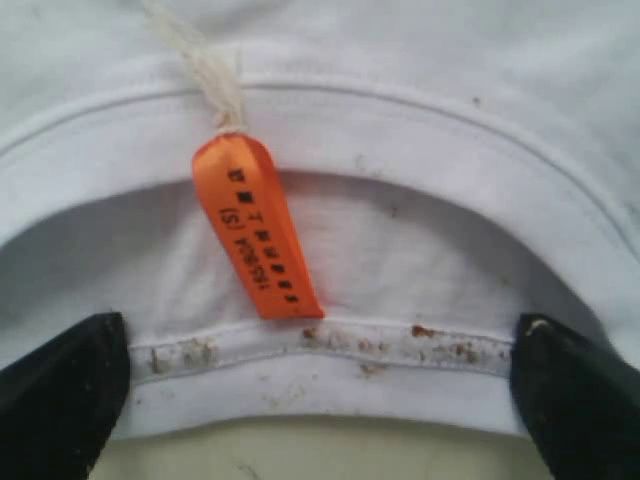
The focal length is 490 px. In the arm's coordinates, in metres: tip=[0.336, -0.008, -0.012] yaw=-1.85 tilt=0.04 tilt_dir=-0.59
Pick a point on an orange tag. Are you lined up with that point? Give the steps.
Orange tag: at (238, 189)
Going straight down, the gripper lands at: (324, 348)
Offset right in the image ≈ -0.018 m
Offset up in the image ≈ 0.044 m
Image right, in the arm's axes = (cos(yaw), sin(yaw)) = (cos(-1.85), sin(-1.85)) = (-0.276, -0.961)
Image up, in the arm's axes = (-sin(yaw), cos(yaw)) = (0.961, -0.276)
Move = offset right · image right + offset up · image up = -0.018 · (-0.276, -0.961) + 0.044 · (0.961, -0.276) = (0.047, 0.005) m
New position = tip + move = (0.336, -0.008) + (0.047, 0.005) = (0.383, -0.003) m
Distance to move = √(0.047² + 0.005²) = 0.047 m
Lined up (within 0.02 m)? 0.047 ≥ 0.02, so no
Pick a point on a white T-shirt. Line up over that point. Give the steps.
White T-shirt: at (452, 140)
Going straight down, the gripper lands at: (324, 348)
Offset right in the image ≈ 0.026 m
Offset up in the image ≈ 0.051 m
Image right, in the arm's axes = (cos(yaw), sin(yaw)) = (cos(-1.85), sin(-1.85)) = (-0.276, -0.961)
Image up, in the arm's axes = (-sin(yaw), cos(yaw)) = (0.961, -0.276)
Move = offset right · image right + offset up · image up = 0.026 · (-0.276, -0.961) + 0.051 · (0.961, -0.276) = (0.042, -0.039) m
New position = tip + move = (0.336, -0.008) + (0.042, -0.039) = (0.378, -0.047) m
Distance to move = √(0.042² + (-0.039)²) = 0.057 m
Already lined up (within 0.02 m)? 0.057 ≥ 0.02, so no
